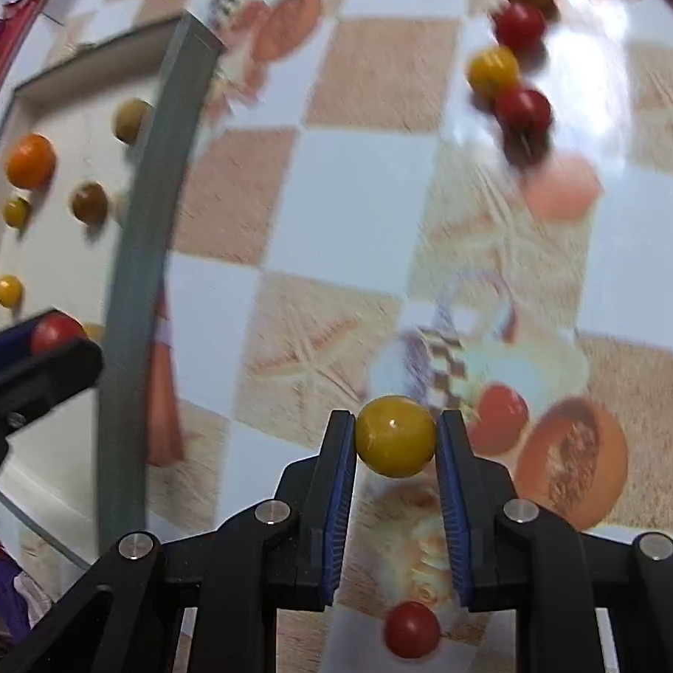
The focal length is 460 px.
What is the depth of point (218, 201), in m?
0.197
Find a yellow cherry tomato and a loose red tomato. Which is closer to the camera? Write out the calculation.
Yellow cherry tomato: at (395, 436), depth ~ 11.1 cm
Loose red tomato: at (410, 628), depth ~ 13.7 cm
Comparison: 11.1 < 13.7
Closer: yellow cherry tomato
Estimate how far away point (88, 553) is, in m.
0.173
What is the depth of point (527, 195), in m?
0.159
